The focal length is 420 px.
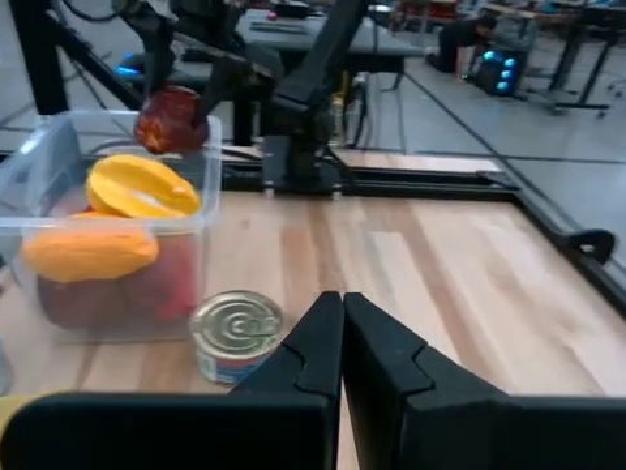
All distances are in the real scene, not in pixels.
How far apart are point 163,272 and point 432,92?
4.732 metres

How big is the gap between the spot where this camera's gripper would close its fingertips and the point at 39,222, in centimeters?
30.0

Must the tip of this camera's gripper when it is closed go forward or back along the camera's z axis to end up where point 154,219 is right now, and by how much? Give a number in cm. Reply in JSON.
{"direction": "forward", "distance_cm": 21.2}

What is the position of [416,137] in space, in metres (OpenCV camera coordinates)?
(0.831, -0.781, 3.443)

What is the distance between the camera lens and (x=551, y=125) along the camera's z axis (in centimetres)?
400.9

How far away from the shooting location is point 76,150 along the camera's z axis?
19.90 inches

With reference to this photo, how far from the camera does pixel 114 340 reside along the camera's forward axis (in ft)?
1.328

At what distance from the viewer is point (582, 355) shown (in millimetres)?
453

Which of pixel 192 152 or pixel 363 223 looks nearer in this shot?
pixel 192 152

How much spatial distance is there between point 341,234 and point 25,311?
1.277 feet

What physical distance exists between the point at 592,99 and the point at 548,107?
602 mm

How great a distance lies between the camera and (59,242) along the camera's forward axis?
327 millimetres

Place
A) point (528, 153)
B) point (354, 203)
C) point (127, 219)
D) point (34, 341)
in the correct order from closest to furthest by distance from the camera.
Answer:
1. point (127, 219)
2. point (34, 341)
3. point (354, 203)
4. point (528, 153)

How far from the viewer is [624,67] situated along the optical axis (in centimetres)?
466.7

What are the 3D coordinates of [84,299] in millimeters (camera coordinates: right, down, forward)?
(-203, 57, 368)

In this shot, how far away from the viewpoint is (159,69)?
1.437 feet

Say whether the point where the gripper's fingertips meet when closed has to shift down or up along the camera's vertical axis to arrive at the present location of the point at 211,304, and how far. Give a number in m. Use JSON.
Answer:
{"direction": "down", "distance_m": 0.047}

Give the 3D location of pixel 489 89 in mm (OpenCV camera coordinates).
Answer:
(1953, -1609, 4742)

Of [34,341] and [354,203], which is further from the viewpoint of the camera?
[354,203]

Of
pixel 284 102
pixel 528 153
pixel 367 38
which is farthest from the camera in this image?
pixel 528 153

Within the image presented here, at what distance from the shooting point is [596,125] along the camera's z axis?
4.087 metres

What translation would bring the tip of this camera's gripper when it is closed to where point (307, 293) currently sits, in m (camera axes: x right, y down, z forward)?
(-0.015, 0.048, 0.384)

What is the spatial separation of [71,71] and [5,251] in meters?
0.339

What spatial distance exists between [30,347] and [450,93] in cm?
493.1

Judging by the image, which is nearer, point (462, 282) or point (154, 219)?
point (154, 219)

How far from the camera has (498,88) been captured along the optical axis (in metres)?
4.660

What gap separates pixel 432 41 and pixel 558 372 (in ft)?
19.018
